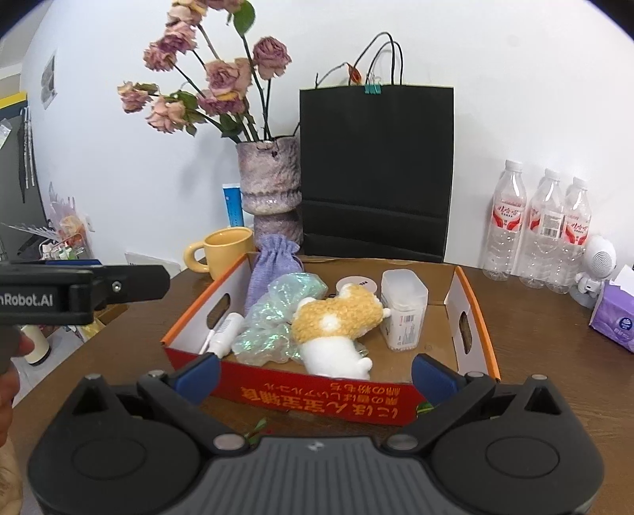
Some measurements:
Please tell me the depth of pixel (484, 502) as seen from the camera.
~3.4 cm
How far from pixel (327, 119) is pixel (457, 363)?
~40.4 cm
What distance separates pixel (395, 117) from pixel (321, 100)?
~12.5 cm
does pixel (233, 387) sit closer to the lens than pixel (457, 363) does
yes
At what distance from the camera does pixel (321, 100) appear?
~40.7 cm
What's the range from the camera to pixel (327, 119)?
~41.9 cm
